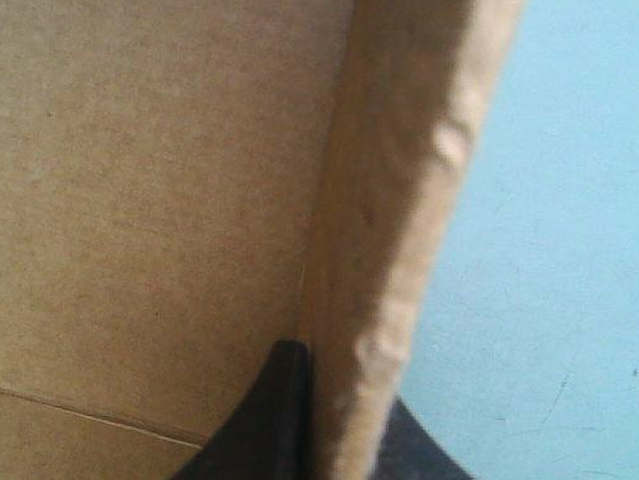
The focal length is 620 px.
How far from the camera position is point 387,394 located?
96mm

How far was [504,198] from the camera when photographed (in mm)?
329

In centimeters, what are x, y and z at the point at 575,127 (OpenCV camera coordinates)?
(13.6, -6.0, 33.1)

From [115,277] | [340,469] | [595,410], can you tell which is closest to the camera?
[340,469]

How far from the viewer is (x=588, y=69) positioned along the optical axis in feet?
1.096

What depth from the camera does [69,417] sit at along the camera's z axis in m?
0.187

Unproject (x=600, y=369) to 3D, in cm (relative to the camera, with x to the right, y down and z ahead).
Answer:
(14.3, 6.5, 32.1)

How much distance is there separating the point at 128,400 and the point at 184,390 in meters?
0.017

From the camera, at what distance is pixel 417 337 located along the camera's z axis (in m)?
0.324

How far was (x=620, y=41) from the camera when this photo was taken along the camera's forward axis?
335 millimetres

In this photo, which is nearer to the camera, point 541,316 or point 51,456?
point 51,456

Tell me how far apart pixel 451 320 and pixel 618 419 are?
0.095 meters

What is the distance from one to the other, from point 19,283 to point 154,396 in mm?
51

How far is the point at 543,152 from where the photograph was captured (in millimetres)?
331

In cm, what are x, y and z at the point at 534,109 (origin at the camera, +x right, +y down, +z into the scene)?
(11.5, -7.0, 33.3)

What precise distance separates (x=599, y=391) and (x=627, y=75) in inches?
6.56

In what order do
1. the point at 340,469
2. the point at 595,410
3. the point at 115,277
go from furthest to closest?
the point at 595,410
the point at 115,277
the point at 340,469

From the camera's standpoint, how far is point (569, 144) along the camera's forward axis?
0.331 m

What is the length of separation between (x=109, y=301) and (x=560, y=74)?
26.6 centimetres

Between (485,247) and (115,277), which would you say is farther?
(485,247)

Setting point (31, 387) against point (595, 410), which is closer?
point (31, 387)

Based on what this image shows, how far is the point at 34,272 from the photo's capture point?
0.588 ft
